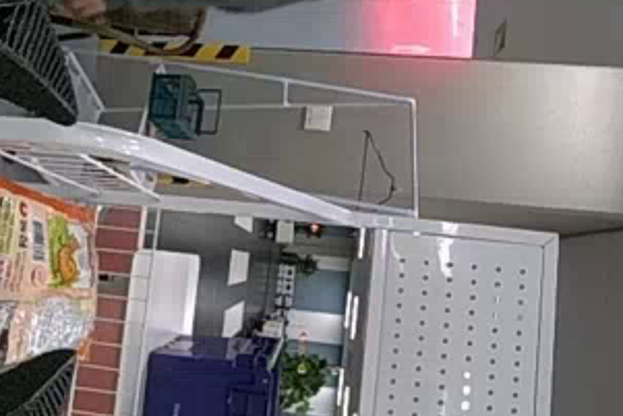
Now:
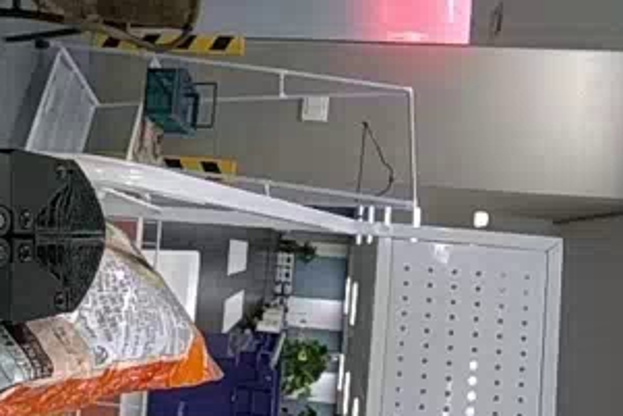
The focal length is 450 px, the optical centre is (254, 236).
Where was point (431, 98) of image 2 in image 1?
[434, 110]
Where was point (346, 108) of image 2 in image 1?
[349, 118]
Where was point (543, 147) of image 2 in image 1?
[544, 161]
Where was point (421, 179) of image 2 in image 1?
[422, 189]
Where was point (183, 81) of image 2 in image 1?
[188, 88]
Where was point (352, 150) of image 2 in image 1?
[355, 159]
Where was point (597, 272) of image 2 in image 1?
[598, 287]
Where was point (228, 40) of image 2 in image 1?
[234, 49]
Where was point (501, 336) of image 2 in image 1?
[496, 332]
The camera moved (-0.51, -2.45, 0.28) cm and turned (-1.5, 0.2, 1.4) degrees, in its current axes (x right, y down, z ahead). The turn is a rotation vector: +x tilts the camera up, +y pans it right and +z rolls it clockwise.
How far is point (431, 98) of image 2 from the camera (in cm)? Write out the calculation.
Same point in image 1: (434, 110)
Lens distortion: small
With the camera's turn undone = (434, 110) rotated by (1.5, -0.2, -1.4) degrees = (430, 93)
Shift in y = 93 - 98 = -5 px, too small to triangulate
Estimated depth ≈ 209.9 cm
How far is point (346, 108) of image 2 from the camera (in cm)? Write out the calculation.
Same point in image 1: (349, 118)
Lens distortion: small
With the camera's turn undone = (349, 118) rotated by (1.5, -0.2, -1.4) degrees = (345, 103)
Shift in y = 103 - 108 = -5 px, too small to triangulate
Estimated depth ≈ 212.3 cm
